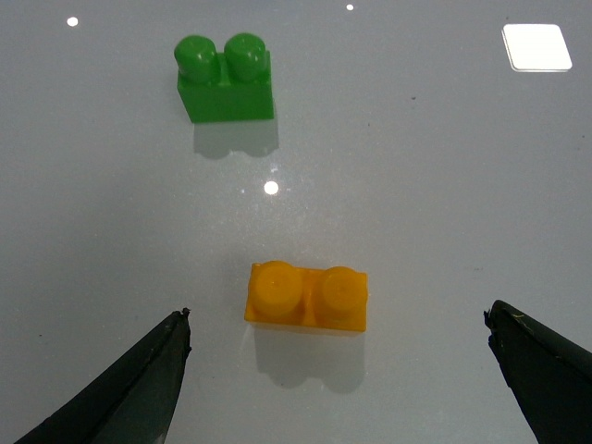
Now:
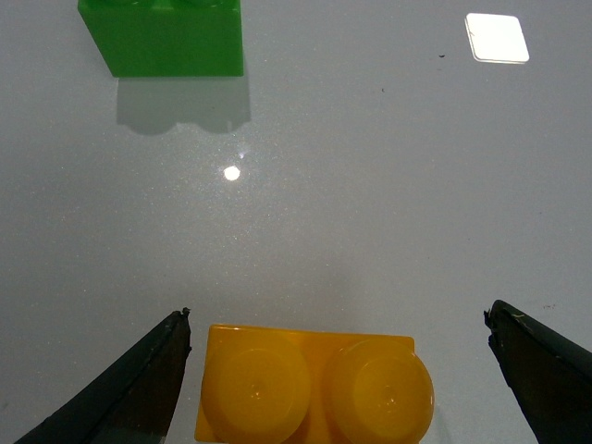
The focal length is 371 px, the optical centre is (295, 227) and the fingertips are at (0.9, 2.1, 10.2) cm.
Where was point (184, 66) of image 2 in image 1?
[236, 115]
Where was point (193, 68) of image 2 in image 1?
[242, 116]
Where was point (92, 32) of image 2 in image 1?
[183, 99]
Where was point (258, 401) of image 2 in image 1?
[275, 290]
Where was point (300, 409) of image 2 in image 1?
[297, 298]
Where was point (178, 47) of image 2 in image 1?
[232, 105]
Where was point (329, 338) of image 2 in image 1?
[315, 269]
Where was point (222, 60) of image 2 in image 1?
[260, 111]
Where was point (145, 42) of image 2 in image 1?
[213, 103]
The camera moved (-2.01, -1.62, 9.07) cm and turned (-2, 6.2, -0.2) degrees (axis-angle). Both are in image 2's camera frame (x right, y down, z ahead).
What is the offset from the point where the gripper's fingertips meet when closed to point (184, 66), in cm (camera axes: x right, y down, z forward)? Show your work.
In image 1: (236, 115)
Lens distortion: small
With the camera's turn undone = (236, 115) rotated by (2, -6.2, 0.2) degrees = (193, 98)
Disparity in y = 98 - 66 = 32 px
Pixels from centre = 98 - 227 = -129 px
Depth = (focal length * move down - pixels from centre * move ahead) / disparity = (371 * (-1.62) - (-129) * 9.07) / 32 = (-601.02 - (-1170.03)) / 32 = 569.01 / 32 = 17.8 cm
Right of the camera = (x - centre x) * depth / focal length = (184 - 295) * 17.8 / 371 = -5.3 cm
Down from the camera = (y - centre y) * depth / focal length = (66 - 227) * 17.8 / 371 = -7.7 cm
Offset = (right, down, depth) - fingertips = (-5.3, -7.7, 17.8) - (0.9, 2.1, 10.2) = (-6.2, -9.8, 7.6) cm
If I closed now, would that point be between the fingertips? no
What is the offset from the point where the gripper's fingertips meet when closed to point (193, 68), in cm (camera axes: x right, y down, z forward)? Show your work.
In image 1: (242, 116)
Lens distortion: small
With the camera's turn undone = (242, 116) rotated by (2, -6.2, 0.2) degrees = (200, 99)
Disparity in y = 99 - 68 = 31 px
Pixels from centre = 99 - 227 = -128 px
Depth = (focal length * move down - pixels from centre * move ahead) / disparity = (371 * (-1.62) - (-128) * 9.07) / 31 = (-601.02 - (-1160.96)) / 31 = 559.94 / 31 = 18.1 cm
Right of the camera = (x - centre x) * depth / focal length = (193 - 295) * 18.1 / 371 = -5.0 cm
Down from the camera = (y - centre y) * depth / focal length = (68 - 227) * 18.1 / 371 = -7.8 cm
Offset = (right, down, depth) - fingertips = (-5.0, -7.8, 18.1) - (0.9, 2.1, 10.2) = (-5.9, -9.9, 7.9) cm
If I closed now, would that point be between the fingertips? no
